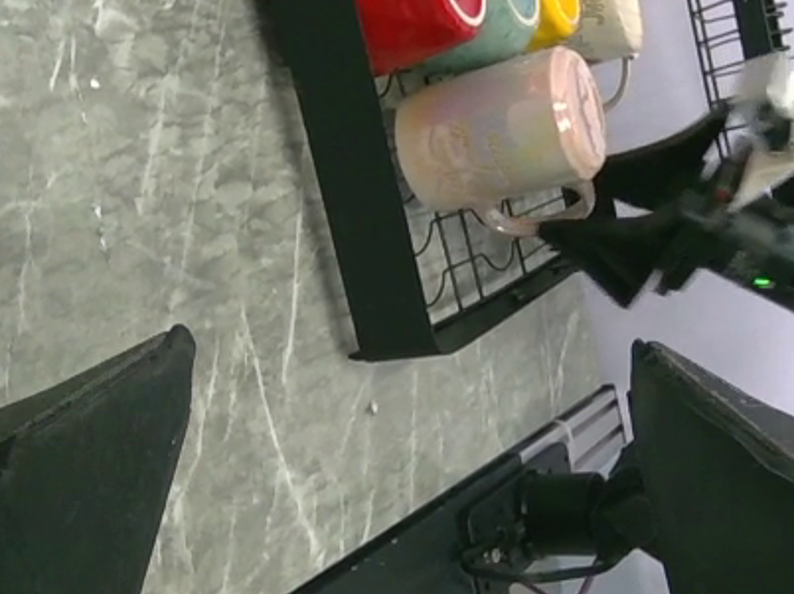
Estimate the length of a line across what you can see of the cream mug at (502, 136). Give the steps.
Physical size ≈ 11.3 cm
Endpoints: (481, 70), (533, 234)
Size in the image = √((533 − 481)² + (234 − 70)²) = 172 px
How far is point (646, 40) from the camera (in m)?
0.834
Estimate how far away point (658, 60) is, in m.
0.830
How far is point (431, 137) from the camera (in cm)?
48.8
